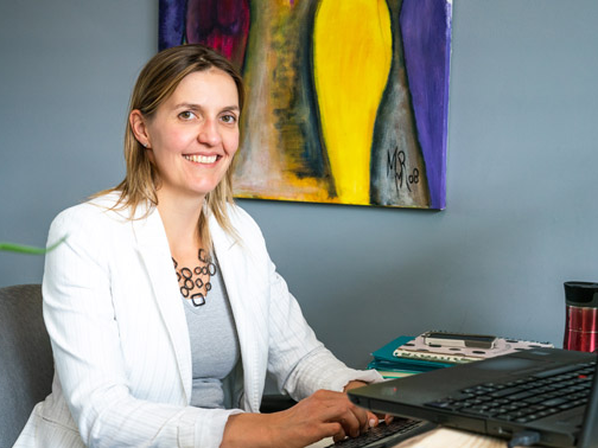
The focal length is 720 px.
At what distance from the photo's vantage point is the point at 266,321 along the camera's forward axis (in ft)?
5.19

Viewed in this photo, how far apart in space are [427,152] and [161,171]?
86 centimetres

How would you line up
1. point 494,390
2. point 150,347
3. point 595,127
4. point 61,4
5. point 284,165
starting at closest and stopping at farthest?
point 494,390 < point 150,347 < point 595,127 < point 284,165 < point 61,4

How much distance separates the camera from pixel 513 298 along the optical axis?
2011 millimetres

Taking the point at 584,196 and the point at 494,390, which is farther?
the point at 584,196

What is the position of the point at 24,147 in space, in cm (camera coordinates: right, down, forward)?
(-109, -30, 282)

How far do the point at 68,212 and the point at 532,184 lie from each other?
1.23 meters

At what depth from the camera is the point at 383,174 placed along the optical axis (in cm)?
215

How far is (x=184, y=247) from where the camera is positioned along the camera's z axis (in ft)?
5.20

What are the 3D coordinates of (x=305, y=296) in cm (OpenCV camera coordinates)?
(2, 24, 233)

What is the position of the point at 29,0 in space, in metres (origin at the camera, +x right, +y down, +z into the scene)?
(-1.06, -0.88, 2.80)

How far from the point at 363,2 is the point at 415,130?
415 millimetres

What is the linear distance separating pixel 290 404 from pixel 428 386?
815 millimetres

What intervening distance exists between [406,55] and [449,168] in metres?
0.35

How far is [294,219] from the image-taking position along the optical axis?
2335 mm

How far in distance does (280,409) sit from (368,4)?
1.22 metres

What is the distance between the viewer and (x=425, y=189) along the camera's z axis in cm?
209

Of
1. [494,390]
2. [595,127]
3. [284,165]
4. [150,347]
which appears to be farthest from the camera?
[284,165]

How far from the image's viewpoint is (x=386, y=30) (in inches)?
83.4

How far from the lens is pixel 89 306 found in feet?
4.15

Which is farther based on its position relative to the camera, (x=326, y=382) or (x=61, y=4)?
(x=61, y=4)

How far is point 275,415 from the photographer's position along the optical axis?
3.67 feet

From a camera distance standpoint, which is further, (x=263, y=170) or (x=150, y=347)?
(x=263, y=170)
